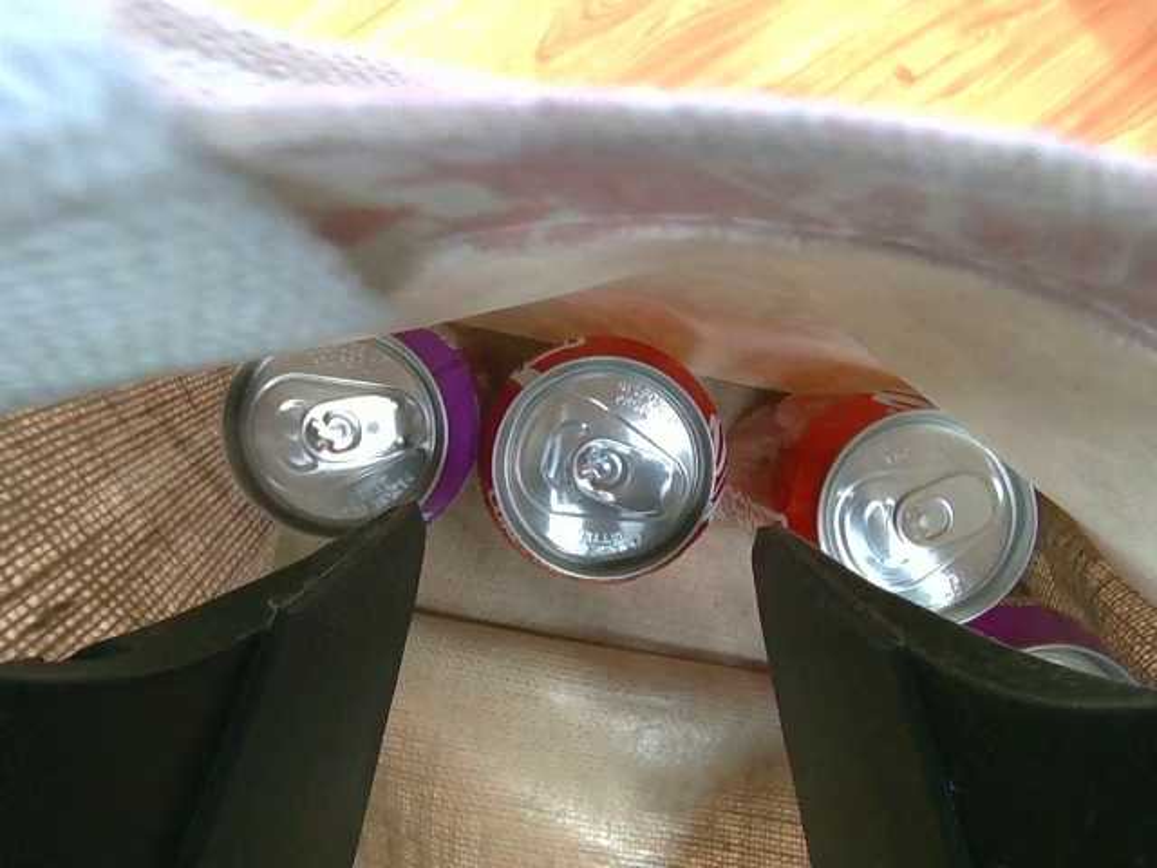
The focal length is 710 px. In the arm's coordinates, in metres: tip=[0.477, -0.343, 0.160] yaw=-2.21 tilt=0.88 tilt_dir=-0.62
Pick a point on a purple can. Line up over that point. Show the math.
Purple can: at (1038, 632)
Spot straight below the gripper: (588, 519)
Gap right in the picture: about 0.114 m
Gap up in the picture: about -0.027 m
Picture right, in the arm's axes = (cos(yaw), sin(yaw)) = (cos(-2.21), sin(-2.21)) = (-0.597, -0.803)
Picture up, in the arm's axes = (-sin(yaw), cos(yaw)) = (0.803, -0.597)
Move = gap right * picture right + gap up * picture up = 0.114 * (-0.597, -0.803) + (-0.027) * (0.803, -0.597) = (-0.090, -0.075) m
New position = tip + move = (0.477, -0.343) + (-0.090, -0.075) = (0.387, -0.418) m
Distance to move = sqrt((-0.090)^2 + (-0.075)^2) = 0.117 m
Lined up before moving (within 0.02 m)? 0.117 >= 0.02, so no
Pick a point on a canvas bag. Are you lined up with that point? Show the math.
Canvas bag: at (628, 751)
Spot straight below the gripper: (588, 519)
Gap right in the picture: about 0.015 m
Gap up in the picture: about -0.101 m
Picture right, in the arm's axes = (cos(yaw), sin(yaw)) = (cos(-2.21), sin(-2.21)) = (-0.597, -0.803)
Picture up, in the arm's axes = (-sin(yaw), cos(yaw)) = (0.803, -0.597)
Move = gap right * picture right + gap up * picture up = 0.015 * (-0.597, -0.803) + (-0.101) * (0.803, -0.597) = (-0.090, 0.048) m
New position = tip + move = (0.477, -0.343) + (-0.090, 0.048) = (0.387, -0.295) m
Distance to move = sqrt((-0.090)^2 + 0.048^2) = 0.102 m
Lined up (within 0.02 m)? 0.102 >= 0.02, so no
